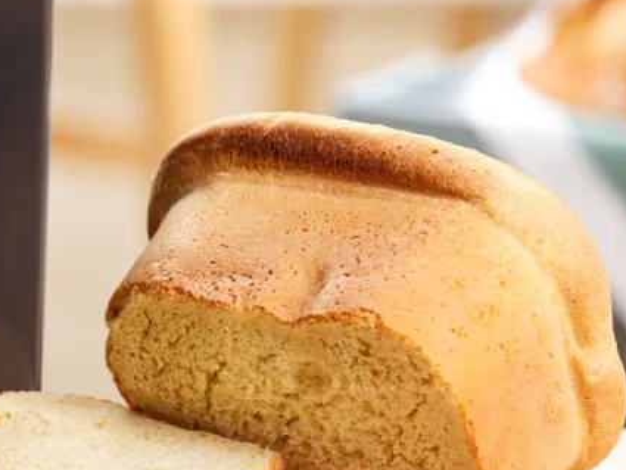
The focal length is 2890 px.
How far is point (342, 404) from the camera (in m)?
1.03
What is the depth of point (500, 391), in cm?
102.6
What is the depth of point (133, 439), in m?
1.06
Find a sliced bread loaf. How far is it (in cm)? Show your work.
Location: (373, 327)
Opposite edges: (152, 214), (609, 450)
Size in the image = √((609 - 152)² + (450 - 214)²) = 514 px
True size ≈ 18.7 cm
Distance from the camera = focal length × true size / size in the image = 2890 × 18.7 / 514 = 105.1 cm
